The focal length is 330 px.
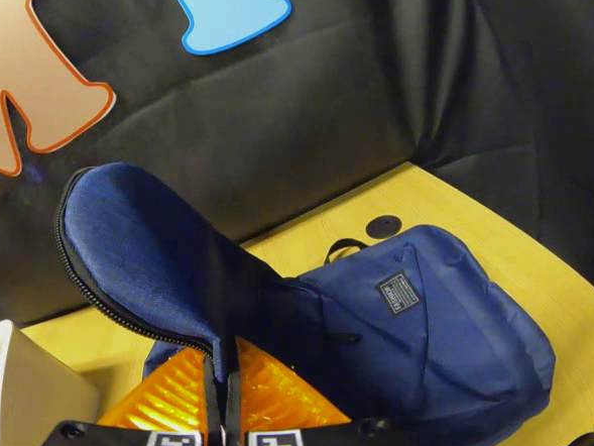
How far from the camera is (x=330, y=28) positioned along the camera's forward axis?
1.341 feet

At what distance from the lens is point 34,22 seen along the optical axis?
0.25m

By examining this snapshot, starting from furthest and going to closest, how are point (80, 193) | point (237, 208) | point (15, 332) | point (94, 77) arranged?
point (237, 208) > point (94, 77) > point (15, 332) > point (80, 193)

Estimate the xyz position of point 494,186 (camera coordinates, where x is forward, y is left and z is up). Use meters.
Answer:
(0.562, -0.406, 0.075)

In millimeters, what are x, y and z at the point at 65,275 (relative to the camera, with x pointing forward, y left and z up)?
(497, 438, -126)

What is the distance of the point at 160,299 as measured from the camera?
0.11 m

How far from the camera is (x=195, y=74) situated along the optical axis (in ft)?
1.28

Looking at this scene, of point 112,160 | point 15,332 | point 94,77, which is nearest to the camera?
point 15,332

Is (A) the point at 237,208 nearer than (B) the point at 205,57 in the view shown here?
No

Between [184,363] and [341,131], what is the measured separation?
0.49m

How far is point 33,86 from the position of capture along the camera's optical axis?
295 mm

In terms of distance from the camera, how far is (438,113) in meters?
0.54

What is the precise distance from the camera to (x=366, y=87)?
0.48 metres

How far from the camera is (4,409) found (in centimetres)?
17.8

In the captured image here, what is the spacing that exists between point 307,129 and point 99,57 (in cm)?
33.9

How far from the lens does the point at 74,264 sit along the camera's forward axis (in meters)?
0.11

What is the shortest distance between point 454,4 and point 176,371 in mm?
683

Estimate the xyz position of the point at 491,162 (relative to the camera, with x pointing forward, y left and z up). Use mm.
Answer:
(583, -419, 131)

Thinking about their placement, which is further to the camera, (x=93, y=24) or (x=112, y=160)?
(x=112, y=160)

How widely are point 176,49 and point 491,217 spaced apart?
53.1cm

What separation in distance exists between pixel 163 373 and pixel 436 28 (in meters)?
0.63

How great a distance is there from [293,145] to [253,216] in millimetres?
159
